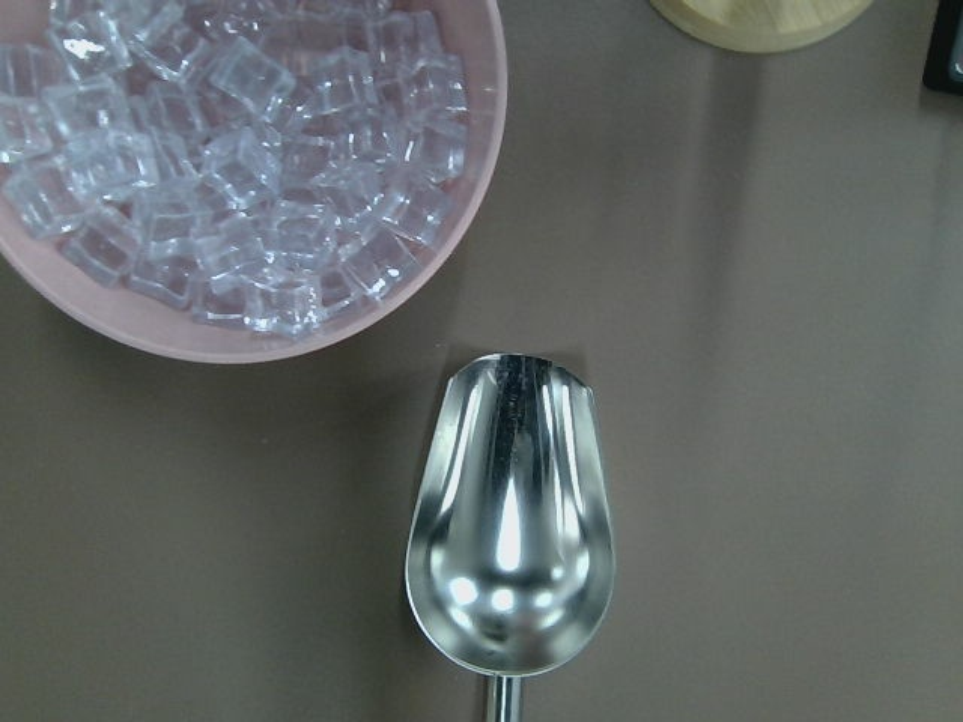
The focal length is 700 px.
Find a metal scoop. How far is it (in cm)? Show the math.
Pixel: (509, 564)
Edges: (413, 523), (613, 556)
Size in the image = √((613 - 413)² + (556 - 523)²) = 203 px
Actual size ≈ 9.6 cm
Depth = focal length × actual size / size in the image = 700 × 9.6 / 203 = 33.1 cm
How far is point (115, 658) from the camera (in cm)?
35.8
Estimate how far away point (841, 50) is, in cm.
34.8
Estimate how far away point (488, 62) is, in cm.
25.4
